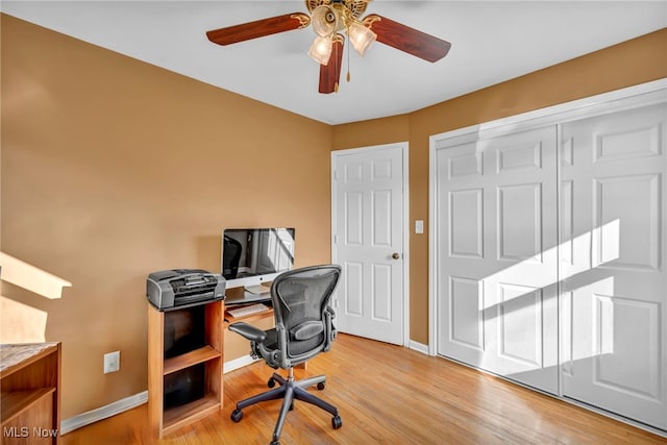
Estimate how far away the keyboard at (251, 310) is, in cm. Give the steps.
Opposite edges: (227, 314), (268, 307)
Physical size ≈ 32.4 cm
Size in pixels = √((268 - 227)² + (314 - 307)²) = 42 px
Focal length ≈ 290 px
Depth = focal length · physical size / size in pixels = 290 · 32.4 / 42 = 223.7 cm
